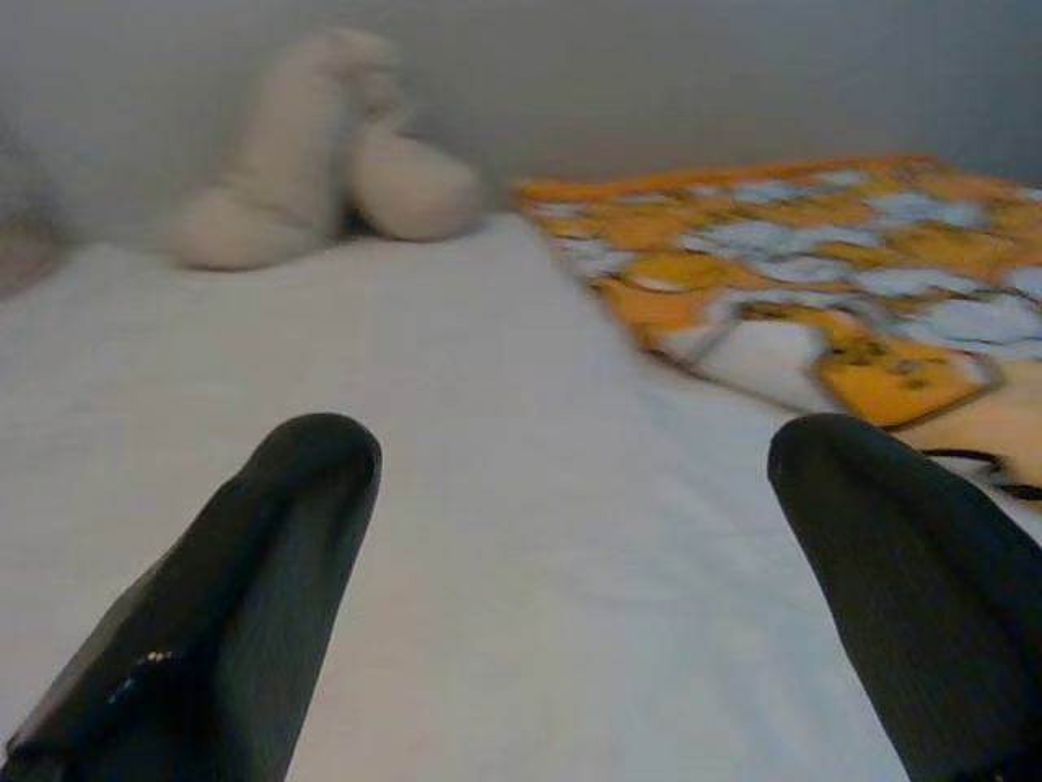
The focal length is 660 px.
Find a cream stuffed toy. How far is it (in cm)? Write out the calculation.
Location: (328, 147)
Edges: (300, 45), (331, 243)
Apparent size = sqrt((331 - 300)**2 + (243 - 45)**2) = 200 px
True size ~ 26.7 cm
Distance from the camera = focal length * true size / apparent size = 660 * 26.7 / 200 = 88.1 cm
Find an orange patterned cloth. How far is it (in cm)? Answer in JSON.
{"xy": [863, 285], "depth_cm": 67.4}
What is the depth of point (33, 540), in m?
0.414
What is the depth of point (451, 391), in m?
0.556
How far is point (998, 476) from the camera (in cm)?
38.7
